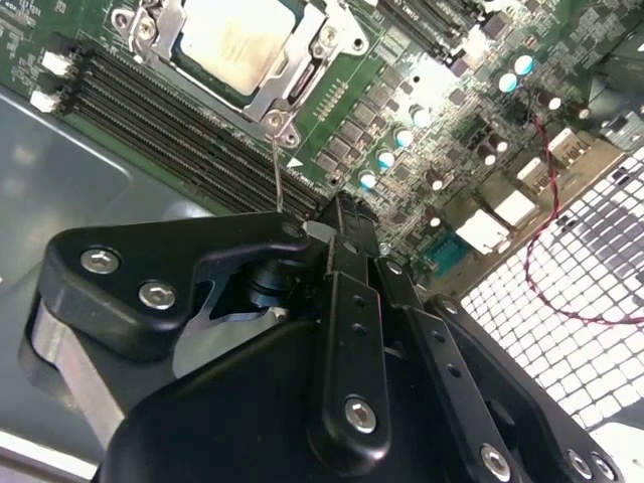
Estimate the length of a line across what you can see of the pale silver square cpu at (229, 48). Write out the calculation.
Actual span: about 4.6 cm
Endpoints: (180, 48), (282, 48)
Span in the image = 282 - 180 = 102 px
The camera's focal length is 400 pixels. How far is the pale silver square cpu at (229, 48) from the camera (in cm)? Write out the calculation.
Distance = focal length * actual span / span in the image = 400 * 4.6 / 102 = 18.0 cm
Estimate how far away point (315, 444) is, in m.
0.060
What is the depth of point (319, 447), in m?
0.060
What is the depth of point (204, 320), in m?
0.094
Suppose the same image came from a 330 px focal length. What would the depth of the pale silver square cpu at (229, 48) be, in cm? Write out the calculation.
Distance = focal length * actual span / span in the image = 330 * 4.6 / 102 = 14.9 cm
